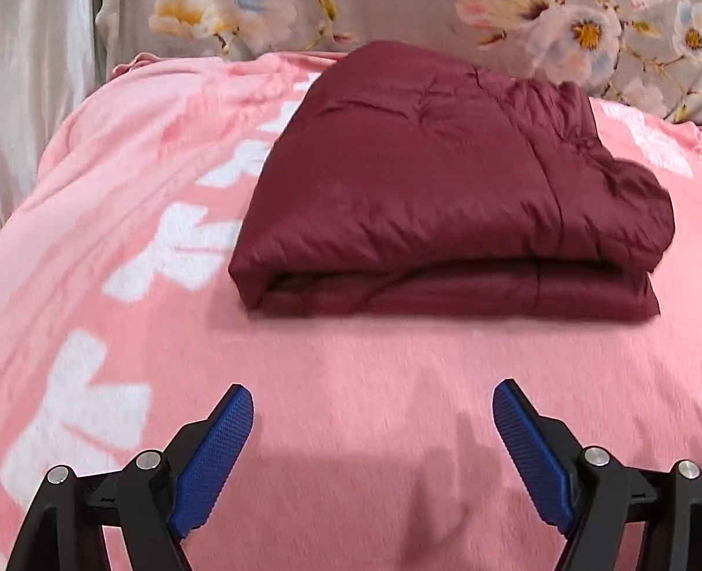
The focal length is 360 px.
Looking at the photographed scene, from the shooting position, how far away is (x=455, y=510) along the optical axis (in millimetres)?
112

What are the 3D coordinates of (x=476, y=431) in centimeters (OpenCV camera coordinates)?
(5.2, 6.2, 13.5)

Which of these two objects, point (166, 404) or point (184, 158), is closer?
point (166, 404)

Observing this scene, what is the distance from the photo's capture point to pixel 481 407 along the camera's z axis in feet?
0.469

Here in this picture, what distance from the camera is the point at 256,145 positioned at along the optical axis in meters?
0.384

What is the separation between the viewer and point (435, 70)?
264mm

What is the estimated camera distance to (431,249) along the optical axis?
152mm

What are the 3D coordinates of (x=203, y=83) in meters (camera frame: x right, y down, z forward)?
(-0.226, -0.304, 0.447)

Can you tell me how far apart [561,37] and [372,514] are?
726 mm

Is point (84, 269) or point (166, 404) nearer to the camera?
point (166, 404)

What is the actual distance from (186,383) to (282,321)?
2.38 inches

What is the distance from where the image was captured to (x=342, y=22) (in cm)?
50.5

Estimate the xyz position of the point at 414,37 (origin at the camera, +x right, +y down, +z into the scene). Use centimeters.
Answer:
(10.5, -43.4, 51.0)

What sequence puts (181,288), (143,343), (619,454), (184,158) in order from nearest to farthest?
(619,454) < (143,343) < (181,288) < (184,158)

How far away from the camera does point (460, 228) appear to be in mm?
145

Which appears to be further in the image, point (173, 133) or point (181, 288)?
point (173, 133)

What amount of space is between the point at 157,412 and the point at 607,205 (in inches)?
9.38

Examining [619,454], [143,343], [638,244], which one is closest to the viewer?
[619,454]

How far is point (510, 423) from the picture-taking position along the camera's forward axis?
0.308 ft

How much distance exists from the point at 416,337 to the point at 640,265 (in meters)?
0.127

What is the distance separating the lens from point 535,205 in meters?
0.140

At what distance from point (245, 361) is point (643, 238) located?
0.210 metres

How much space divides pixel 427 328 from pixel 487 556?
0.112 metres
